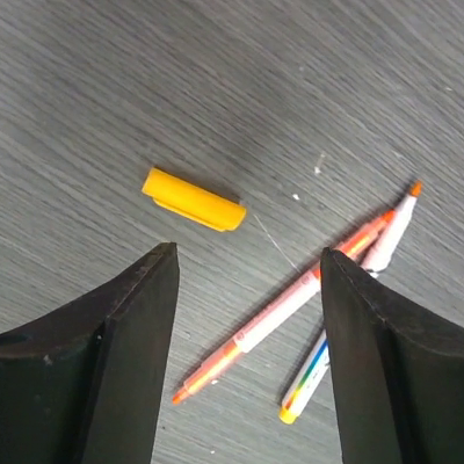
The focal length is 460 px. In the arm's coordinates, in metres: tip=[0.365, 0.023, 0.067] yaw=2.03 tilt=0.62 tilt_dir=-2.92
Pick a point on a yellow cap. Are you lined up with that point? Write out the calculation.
Yellow cap: at (173, 193)
Where the gripper would land if lowered straight down: (232, 219)
Gap right in the image ≈ -0.023 m
Gap up in the image ≈ 0.012 m
Image right, in the arm's axes = (cos(yaw), sin(yaw)) = (cos(2.03), sin(2.03)) = (-0.443, 0.896)
Image up, in the arm's axes = (-sin(yaw), cos(yaw)) = (-0.896, -0.443)
Move = gap right · image right + gap up · image up = -0.023 · (-0.443, 0.896) + 0.012 · (-0.896, -0.443) = (-0.001, -0.026) m
New position = tip + move = (0.365, 0.023) + (-0.001, -0.026) = (0.364, -0.003) m
Distance to move = √((-0.001)² + (-0.026)²) = 0.026 m
Lined up (within 0.02 m)? 0.026 ≥ 0.02, so no
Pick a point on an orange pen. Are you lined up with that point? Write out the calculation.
Orange pen: at (298, 294)
Where the gripper would land if lowered straight down: (232, 219)
Gap right in the image ≈ 0.031 m
Gap up in the image ≈ -0.037 m
Image right, in the arm's axes = (cos(yaw), sin(yaw)) = (cos(2.03), sin(2.03)) = (-0.443, 0.896)
Image up, in the arm's axes = (-sin(yaw), cos(yaw)) = (-0.896, -0.443)
Move = gap right · image right + gap up · image up = 0.031 · (-0.443, 0.896) + (-0.037) · (-0.896, -0.443) = (0.019, 0.044) m
New position = tip + move = (0.365, 0.023) + (0.019, 0.044) = (0.384, 0.067) m
Distance to move = √(0.019² + 0.044²) = 0.048 m
Lined up (within 0.02 m)? 0.048 ≥ 0.02, so no
